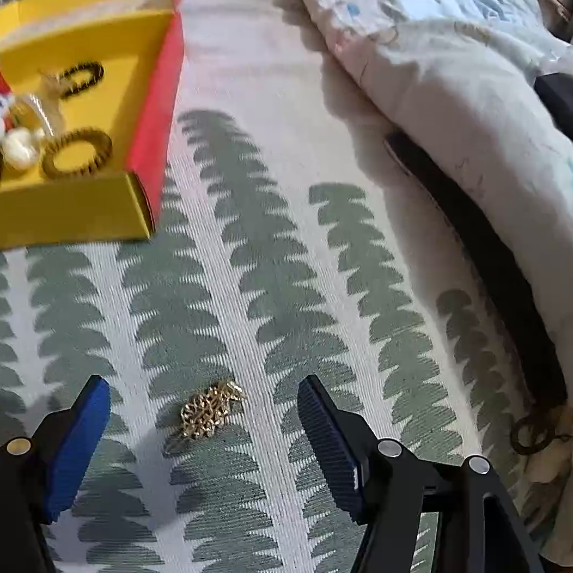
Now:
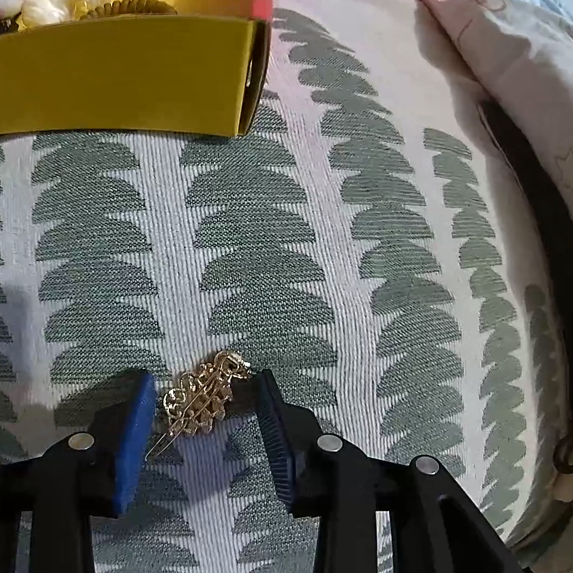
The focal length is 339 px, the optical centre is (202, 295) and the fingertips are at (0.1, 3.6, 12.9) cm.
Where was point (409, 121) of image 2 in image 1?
[297, 184]
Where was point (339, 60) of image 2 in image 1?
[235, 148]
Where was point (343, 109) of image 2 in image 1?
[233, 194]
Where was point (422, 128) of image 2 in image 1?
[308, 187]
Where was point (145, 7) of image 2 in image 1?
[90, 134]
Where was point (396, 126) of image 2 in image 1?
[280, 194]
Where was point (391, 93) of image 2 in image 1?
[283, 163]
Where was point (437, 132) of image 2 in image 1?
[326, 185]
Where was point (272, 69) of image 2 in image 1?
[180, 172]
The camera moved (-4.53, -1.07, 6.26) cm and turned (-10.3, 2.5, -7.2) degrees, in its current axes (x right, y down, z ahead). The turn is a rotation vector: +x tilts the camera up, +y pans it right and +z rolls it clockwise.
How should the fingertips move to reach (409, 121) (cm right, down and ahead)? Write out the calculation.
Match in image 1: (297, 184)
Lens distortion: too large to triangulate
Depth ~ 14.0 cm
Right of the camera ~ 11.2 cm
Down from the camera ~ -9.5 cm
Offset = (right, down, depth) - fingertips = (11.2, -9.5, 14.0) - (0.1, 3.6, 12.9) = (11.1, -13.1, 1.1) cm
If I closed now, would that point be between the fingertips? no
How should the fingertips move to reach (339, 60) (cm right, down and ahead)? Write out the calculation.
Match in image 1: (235, 148)
Lens distortion: too large to triangulate
Depth ~ 14.1 cm
Right of the camera ~ 7.5 cm
Down from the camera ~ -12.9 cm
Offset = (right, down, depth) - fingertips = (7.5, -12.9, 14.1) - (0.1, 3.6, 12.9) = (7.4, -16.5, 1.2) cm
If I closed now, would that point be between the fingertips? no
